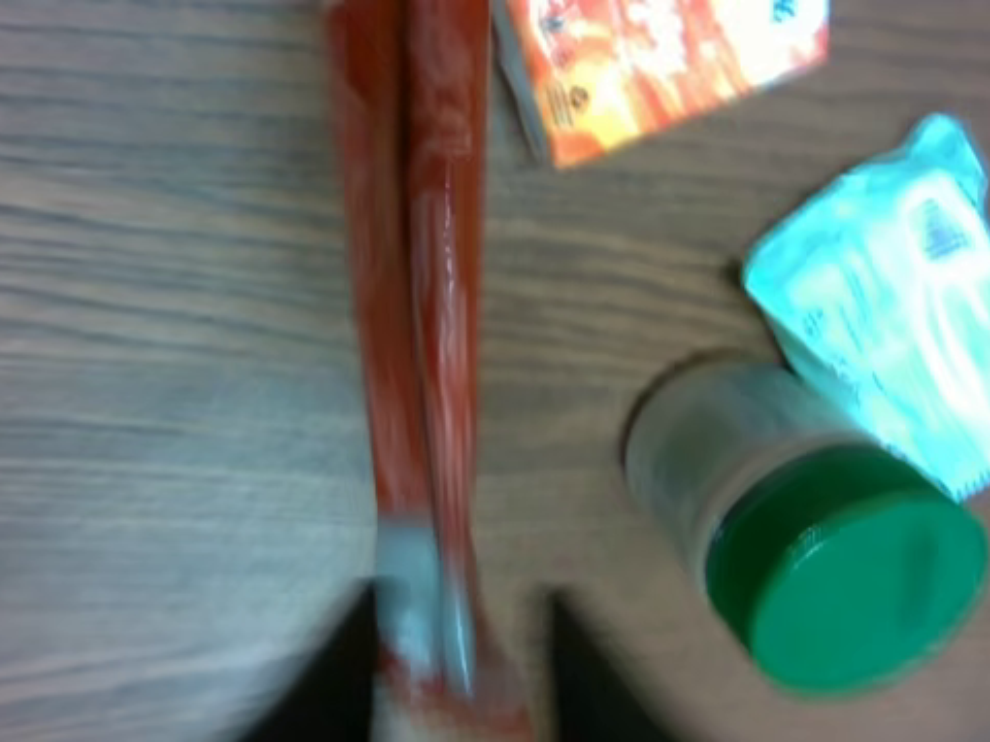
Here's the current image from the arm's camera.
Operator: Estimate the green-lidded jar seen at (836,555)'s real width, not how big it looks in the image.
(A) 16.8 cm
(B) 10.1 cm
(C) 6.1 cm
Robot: C
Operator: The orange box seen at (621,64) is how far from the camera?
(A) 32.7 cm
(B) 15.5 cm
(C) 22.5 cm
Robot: B
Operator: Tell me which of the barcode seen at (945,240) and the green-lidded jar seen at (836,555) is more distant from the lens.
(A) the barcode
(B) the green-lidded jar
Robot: A
